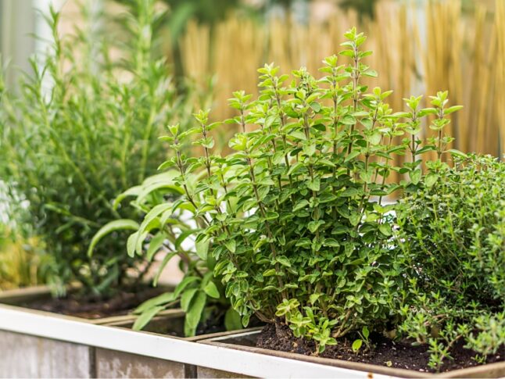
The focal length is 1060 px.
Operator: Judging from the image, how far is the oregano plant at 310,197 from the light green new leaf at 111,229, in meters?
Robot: 0.28 m
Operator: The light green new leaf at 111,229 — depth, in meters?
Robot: 1.22 m
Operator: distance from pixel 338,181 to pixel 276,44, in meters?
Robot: 0.72 m
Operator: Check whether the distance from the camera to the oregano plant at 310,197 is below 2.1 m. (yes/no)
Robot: Yes
